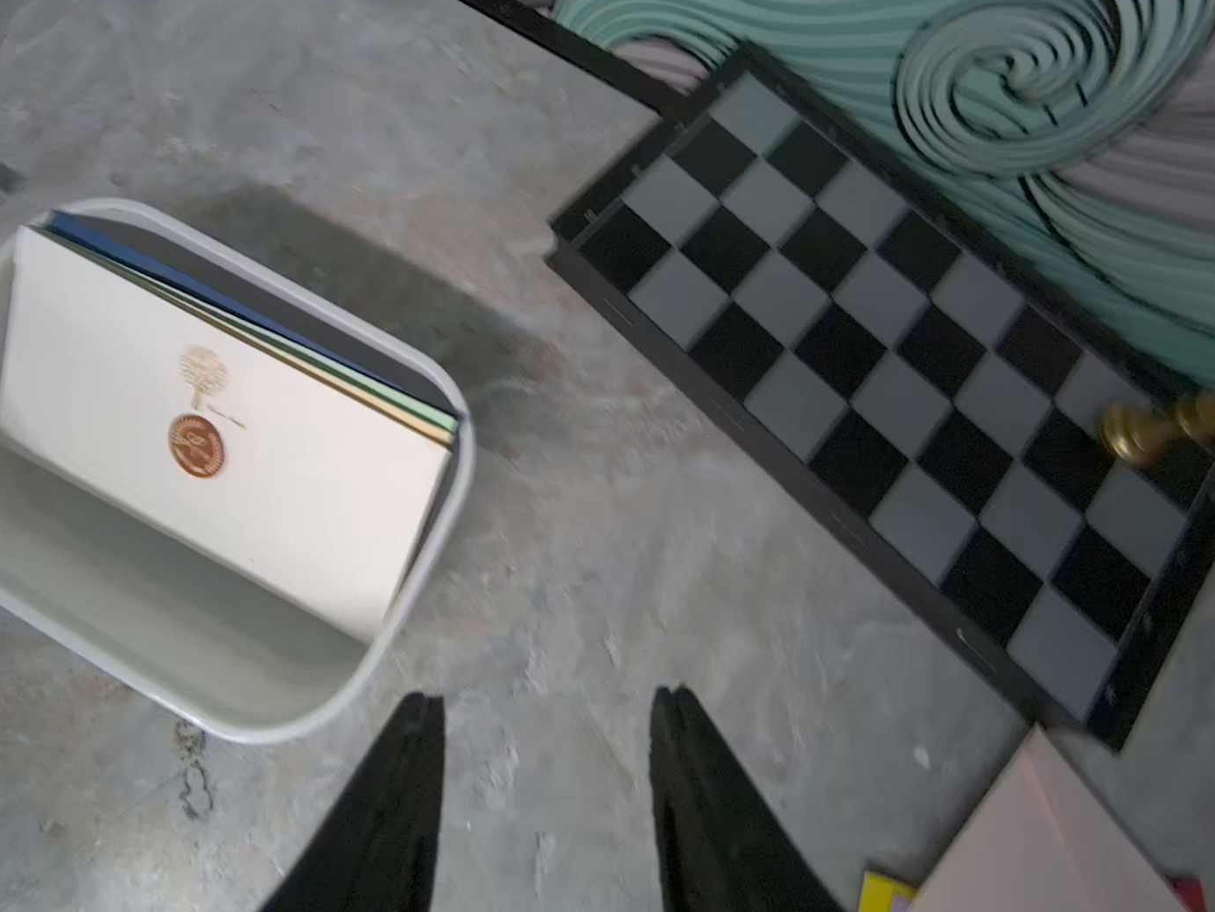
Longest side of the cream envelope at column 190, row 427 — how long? about 0.219 m
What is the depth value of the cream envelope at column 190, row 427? about 0.270 m
